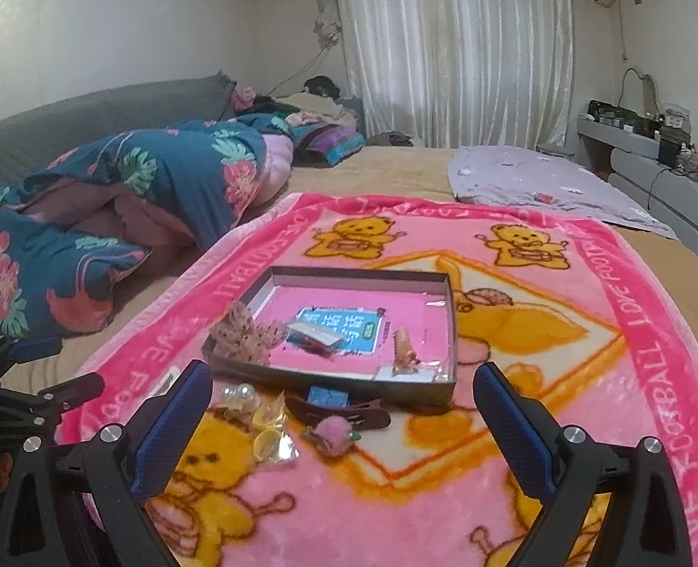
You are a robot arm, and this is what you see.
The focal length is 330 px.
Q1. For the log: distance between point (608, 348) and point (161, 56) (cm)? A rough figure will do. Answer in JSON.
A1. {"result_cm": 241}

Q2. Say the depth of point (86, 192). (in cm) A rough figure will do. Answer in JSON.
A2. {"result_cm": 52}

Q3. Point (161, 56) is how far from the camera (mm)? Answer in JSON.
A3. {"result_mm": 1411}

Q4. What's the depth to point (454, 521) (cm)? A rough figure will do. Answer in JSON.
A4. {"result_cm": 21}

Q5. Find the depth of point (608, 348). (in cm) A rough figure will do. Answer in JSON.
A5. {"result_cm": 35}

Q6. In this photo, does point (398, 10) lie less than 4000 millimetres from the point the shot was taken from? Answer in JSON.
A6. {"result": true}

